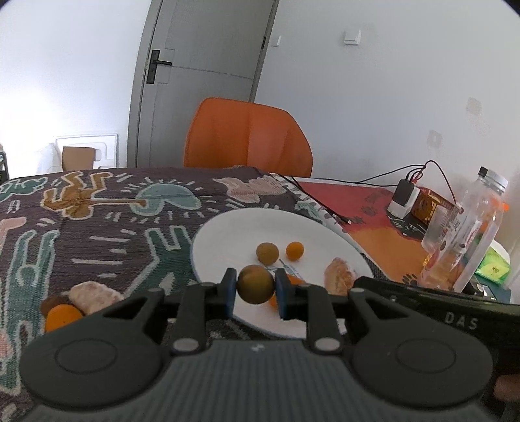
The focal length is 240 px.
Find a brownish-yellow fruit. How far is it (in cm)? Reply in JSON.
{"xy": [255, 284], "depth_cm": 12.6}
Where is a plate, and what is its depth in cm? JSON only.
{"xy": [228, 241], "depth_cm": 28.6}
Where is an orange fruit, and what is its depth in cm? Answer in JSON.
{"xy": [295, 248], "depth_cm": 30.0}
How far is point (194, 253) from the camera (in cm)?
22.7
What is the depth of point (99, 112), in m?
1.225
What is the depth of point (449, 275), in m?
0.311
